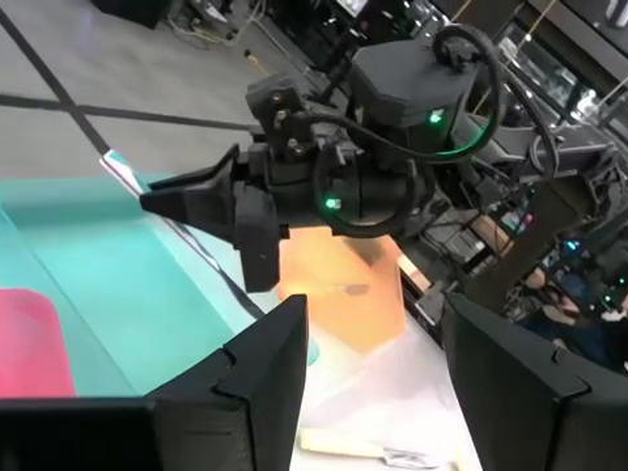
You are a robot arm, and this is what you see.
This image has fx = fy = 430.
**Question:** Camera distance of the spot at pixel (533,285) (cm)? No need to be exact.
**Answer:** Its depth is about 172 cm.

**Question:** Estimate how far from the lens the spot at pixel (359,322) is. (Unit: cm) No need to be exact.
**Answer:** The depth is 56 cm.

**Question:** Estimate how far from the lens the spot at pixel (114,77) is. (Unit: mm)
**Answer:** 2379 mm or so.

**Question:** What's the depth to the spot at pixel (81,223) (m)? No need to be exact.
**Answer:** 0.41 m from the camera.

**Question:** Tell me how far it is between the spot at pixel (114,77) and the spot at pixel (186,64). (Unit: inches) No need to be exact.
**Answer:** Straight line: 33 in.

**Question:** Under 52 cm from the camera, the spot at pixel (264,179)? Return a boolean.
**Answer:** true

